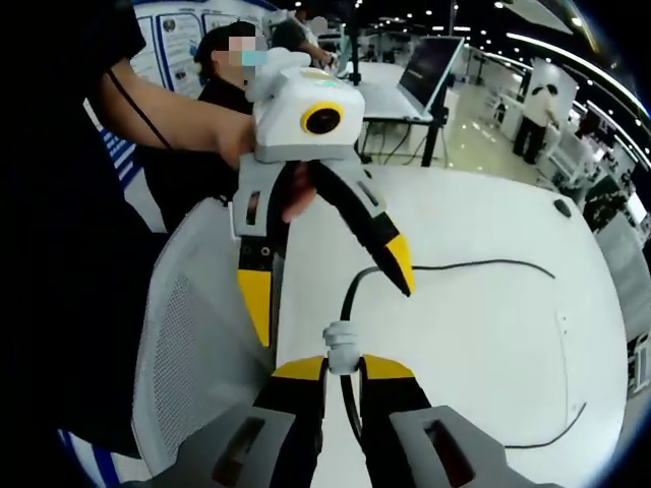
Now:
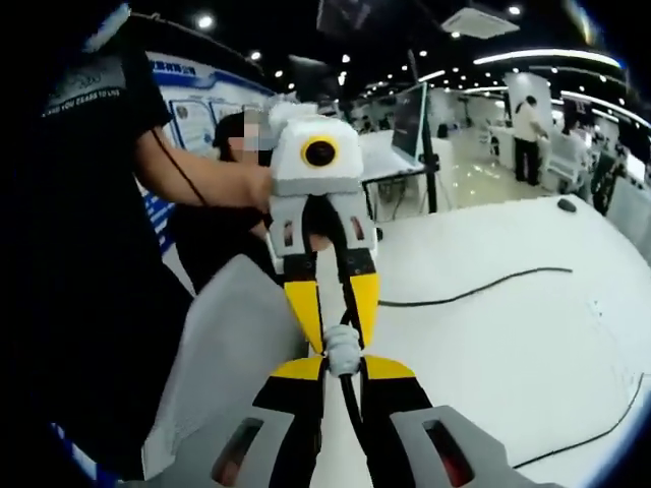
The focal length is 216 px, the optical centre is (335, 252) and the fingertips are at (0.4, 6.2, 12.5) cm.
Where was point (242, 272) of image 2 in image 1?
[212, 220]
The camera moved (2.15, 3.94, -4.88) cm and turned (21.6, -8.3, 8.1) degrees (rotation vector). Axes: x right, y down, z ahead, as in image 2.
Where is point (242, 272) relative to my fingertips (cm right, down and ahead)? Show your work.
In image 1: (212, 220)
Lens distortion: too large to triangulate
Depth by eye ≈ 32.7 cm
Right of the camera ≈ -15.0 cm
Down from the camera ≈ 3.3 cm
Offset = (right, down, depth) - fingertips = (-15.0, 3.3, 32.7) - (0.4, 6.2, 12.5) = (-15.4, -2.9, 20.2) cm
If I closed now, would that point be between the fingertips? no
